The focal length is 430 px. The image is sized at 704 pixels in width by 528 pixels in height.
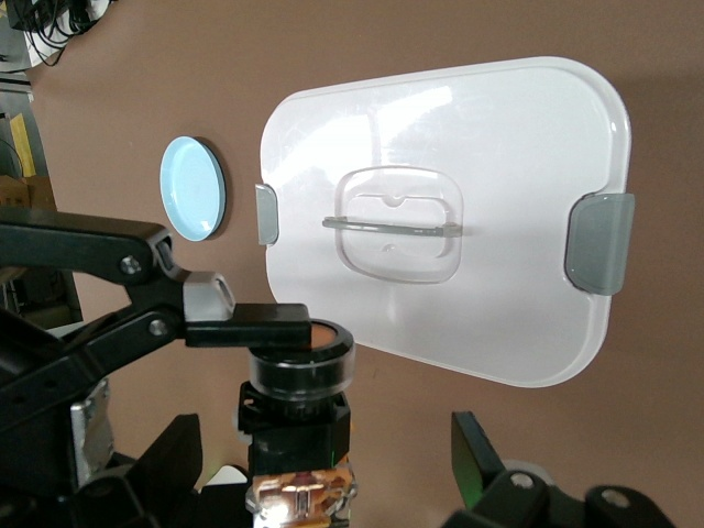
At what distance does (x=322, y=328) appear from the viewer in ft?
0.47

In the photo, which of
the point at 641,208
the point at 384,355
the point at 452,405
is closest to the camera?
the point at 641,208

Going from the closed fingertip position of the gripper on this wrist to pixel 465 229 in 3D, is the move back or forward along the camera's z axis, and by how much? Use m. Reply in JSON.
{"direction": "forward", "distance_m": 0.161}

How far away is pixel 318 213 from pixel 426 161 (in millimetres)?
122

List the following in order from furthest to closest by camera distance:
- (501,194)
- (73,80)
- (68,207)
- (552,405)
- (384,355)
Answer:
(68,207)
(73,80)
(384,355)
(552,405)
(501,194)

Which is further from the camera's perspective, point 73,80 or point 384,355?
point 73,80

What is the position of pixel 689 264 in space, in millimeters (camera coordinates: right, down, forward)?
(292, -1, 369)

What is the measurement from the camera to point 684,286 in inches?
14.69

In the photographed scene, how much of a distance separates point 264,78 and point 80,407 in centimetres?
59.5

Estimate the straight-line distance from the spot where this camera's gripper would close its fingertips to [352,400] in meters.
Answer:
0.50

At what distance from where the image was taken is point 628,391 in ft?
1.36

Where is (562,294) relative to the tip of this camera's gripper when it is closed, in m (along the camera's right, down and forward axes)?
(0.154, -0.040, 0.128)

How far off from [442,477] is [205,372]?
535 millimetres

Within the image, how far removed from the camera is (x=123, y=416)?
1.20m

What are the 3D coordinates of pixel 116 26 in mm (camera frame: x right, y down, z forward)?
(-468, -468, 826)

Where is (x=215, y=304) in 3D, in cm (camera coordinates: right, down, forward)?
(-4.0, 1.1, 12.0)

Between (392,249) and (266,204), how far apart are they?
0.15 m

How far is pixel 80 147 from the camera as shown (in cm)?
102.0

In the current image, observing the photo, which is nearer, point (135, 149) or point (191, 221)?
point (191, 221)

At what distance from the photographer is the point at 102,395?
13.2cm

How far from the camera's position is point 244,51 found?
2.079ft

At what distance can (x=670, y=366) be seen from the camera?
15.40 inches

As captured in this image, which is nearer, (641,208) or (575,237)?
(575,237)

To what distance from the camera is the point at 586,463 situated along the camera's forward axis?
454 millimetres

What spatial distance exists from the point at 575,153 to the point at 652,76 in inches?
6.58

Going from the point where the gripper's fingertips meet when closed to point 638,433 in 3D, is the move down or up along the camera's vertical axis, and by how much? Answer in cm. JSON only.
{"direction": "down", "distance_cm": 10.7}

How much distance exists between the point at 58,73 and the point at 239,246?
0.72 m
